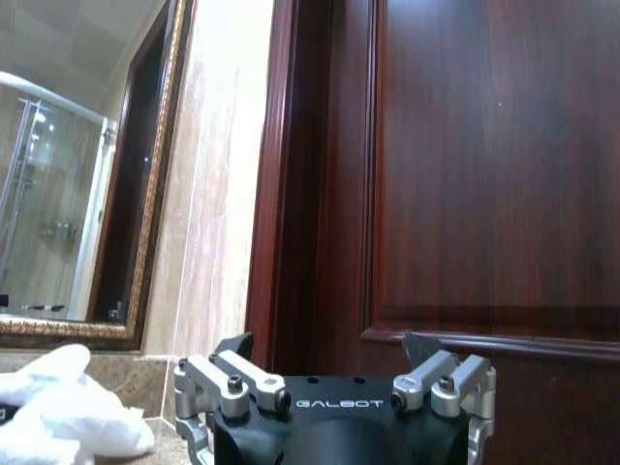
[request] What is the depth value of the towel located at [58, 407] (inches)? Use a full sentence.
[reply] Along the camera's viewing axis, the towel located at [58, 407] is 18.5 in out.
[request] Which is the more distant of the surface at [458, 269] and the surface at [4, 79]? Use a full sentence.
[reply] As for the surface at [458, 269] and the surface at [4, 79], the farther away is the surface at [4, 79].
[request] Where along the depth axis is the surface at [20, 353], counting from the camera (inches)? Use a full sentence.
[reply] The range from the camera to the surface at [20, 353] is 24.7 in.
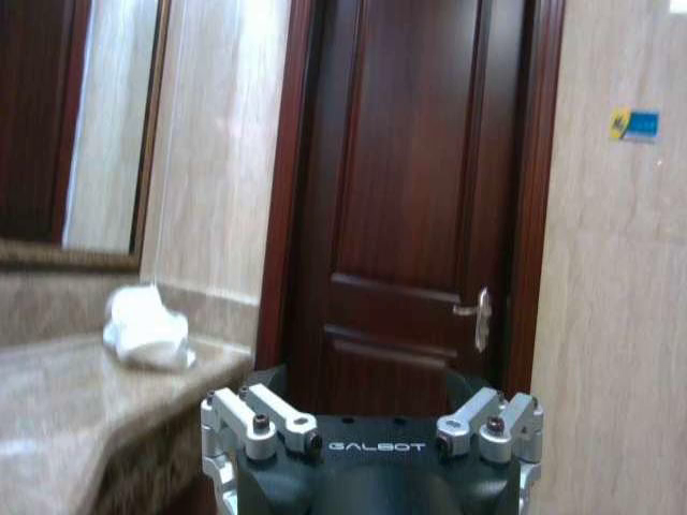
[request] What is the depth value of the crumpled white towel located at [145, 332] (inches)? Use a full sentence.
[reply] Along the camera's viewing axis, the crumpled white towel located at [145, 332] is 29.3 in out.
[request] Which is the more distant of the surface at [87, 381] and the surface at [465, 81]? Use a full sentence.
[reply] As for the surface at [87, 381] and the surface at [465, 81], the farther away is the surface at [465, 81].
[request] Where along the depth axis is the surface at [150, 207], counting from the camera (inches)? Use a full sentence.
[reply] The range from the camera to the surface at [150, 207] is 42.6 in.
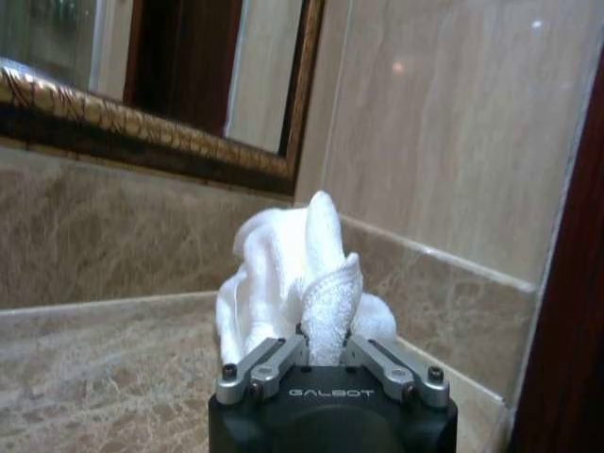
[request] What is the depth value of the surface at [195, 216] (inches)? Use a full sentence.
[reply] Along the camera's viewing axis, the surface at [195, 216] is 14.8 in out.
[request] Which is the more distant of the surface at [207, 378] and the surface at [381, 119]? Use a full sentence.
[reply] As for the surface at [207, 378] and the surface at [381, 119], the farther away is the surface at [381, 119].
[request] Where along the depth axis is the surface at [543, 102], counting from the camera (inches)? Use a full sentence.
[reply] The range from the camera to the surface at [543, 102] is 15.3 in.
